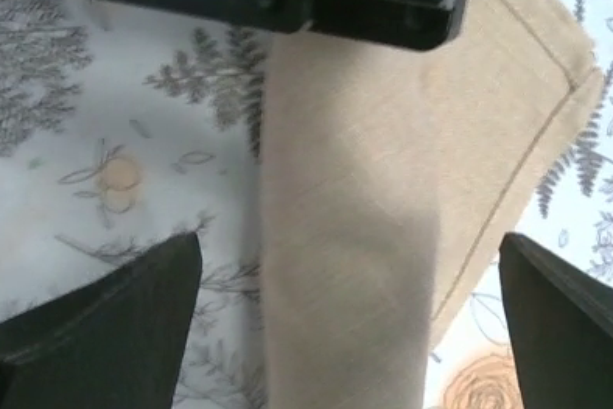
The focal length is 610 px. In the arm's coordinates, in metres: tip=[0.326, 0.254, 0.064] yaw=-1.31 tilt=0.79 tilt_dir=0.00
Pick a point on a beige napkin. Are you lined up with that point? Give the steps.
Beige napkin: at (406, 159)
Spot straight below the gripper: (334, 235)
Offset right in the picture ≈ 0.021 m
Offset up in the picture ≈ 0.020 m
Picture right, in the arm's axes = (cos(yaw), sin(yaw)) = (cos(-1.31), sin(-1.31)) = (0.258, -0.966)
Picture up, in the arm's axes = (-sin(yaw), cos(yaw)) = (0.966, 0.258)
Move = offset right · picture right + offset up · picture up = 0.021 · (0.258, -0.966) + 0.020 · (0.966, 0.258) = (0.025, -0.015) m
Target = tip + move = (0.326, 0.254) + (0.025, -0.015) = (0.351, 0.239) m
Length of the move = √(0.025² + (-0.015)²) = 0.029 m
Lined up (within 0.02 m)? 0.029 ≥ 0.02, so no
